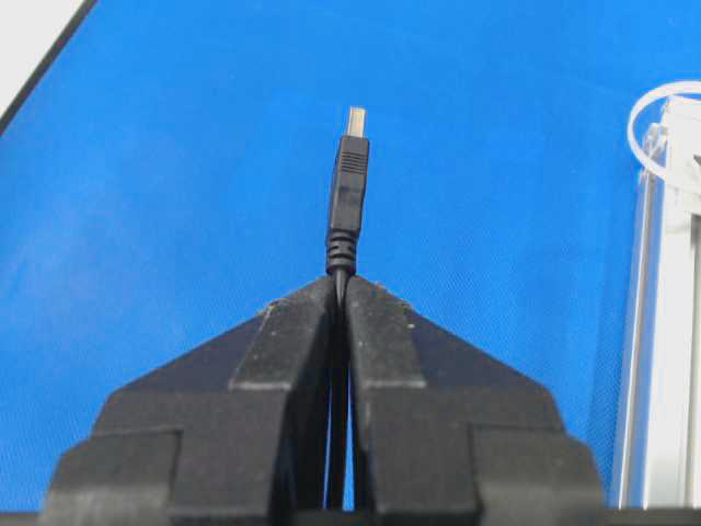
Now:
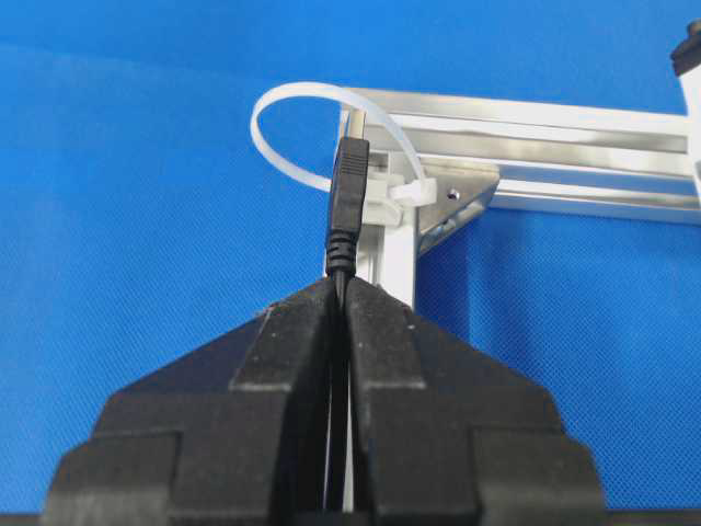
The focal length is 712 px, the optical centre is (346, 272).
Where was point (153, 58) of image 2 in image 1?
[478, 50]
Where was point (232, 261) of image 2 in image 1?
[548, 233]
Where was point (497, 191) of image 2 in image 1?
out of view
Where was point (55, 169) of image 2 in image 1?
[395, 129]
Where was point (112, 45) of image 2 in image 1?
[442, 33]
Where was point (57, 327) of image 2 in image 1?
[399, 260]
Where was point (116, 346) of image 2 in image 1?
[449, 285]
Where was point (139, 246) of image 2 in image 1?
[467, 206]
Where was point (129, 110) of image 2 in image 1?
[458, 90]
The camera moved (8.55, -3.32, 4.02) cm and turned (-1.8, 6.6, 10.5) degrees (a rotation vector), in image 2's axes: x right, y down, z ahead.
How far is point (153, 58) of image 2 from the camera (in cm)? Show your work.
Same point in image 1: (478, 50)
Lens distortion: small
With the camera's turn undone = (478, 50) rotated by (1.8, -6.6, -10.5) degrees = (352, 15)
Parallax in x = 352 - 153 = 199 px
Pixels from centre = 352 - 346 = 6 px
Depth = (focal length * move right - pixels from centre * move ahead) / parallax = (712 * 8.55 - 6 * 4.02) / 199 = (6087.6 - 24.12) / 199 = 6063.48 / 199 = 30.5 cm
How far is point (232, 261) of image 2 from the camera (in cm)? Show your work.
Same point in image 1: (548, 233)
Lens distortion: small
With the camera's turn undone = (548, 233) rotated by (1.8, -6.6, -10.5) degrees = (451, 184)
Parallax in x = 451 - 232 = 219 px
Pixels from centre = 451 - 346 = 105 px
Depth = (focal length * move right - pixels from centre * move ahead) / parallax = (712 * 8.55 - 105 * 4.02) / 219 = (6087.6 - 422.1) / 219 = 5665.5 / 219 = 25.9 cm
